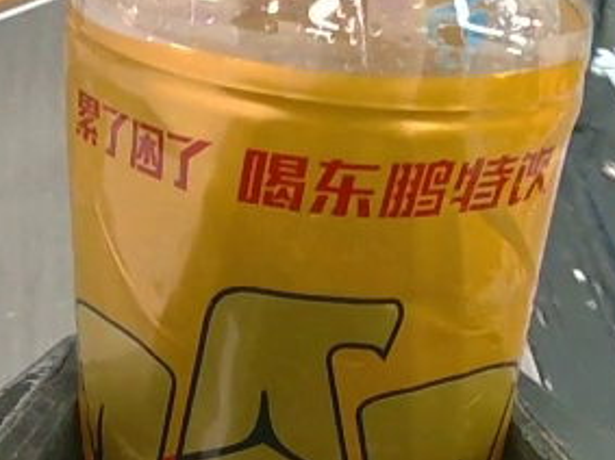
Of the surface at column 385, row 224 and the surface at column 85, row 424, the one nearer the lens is the surface at column 385, row 224.
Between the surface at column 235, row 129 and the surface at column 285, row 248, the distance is 0.5 inches.
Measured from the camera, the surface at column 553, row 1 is 3.4 inches away.
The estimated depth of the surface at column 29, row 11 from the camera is 19.6 inches.
